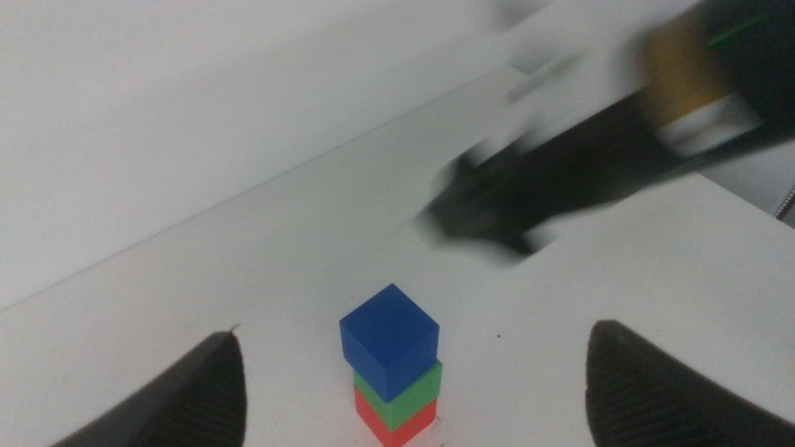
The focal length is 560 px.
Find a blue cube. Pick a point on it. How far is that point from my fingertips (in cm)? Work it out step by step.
Where the fingertips would meet: pixel (415, 370), depth ~ 11.9 cm
Blue cube: pixel (388, 329), depth ~ 39.8 cm
Forward = object depth - fingertip depth = 39.8 - 11.9 = 27.9 cm
Right of the fingertips ~ -1.0 cm
Down from the fingertips ~ 4.4 cm
Straight-line distance = sqrt(forward**2 + right**2 + down**2) = sqrt(27.9**2 + (-1.0)**2 + 4.4**2) = 28.3 cm
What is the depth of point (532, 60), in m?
0.967
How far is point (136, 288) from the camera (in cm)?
62.0
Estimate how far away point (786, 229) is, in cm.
65.3
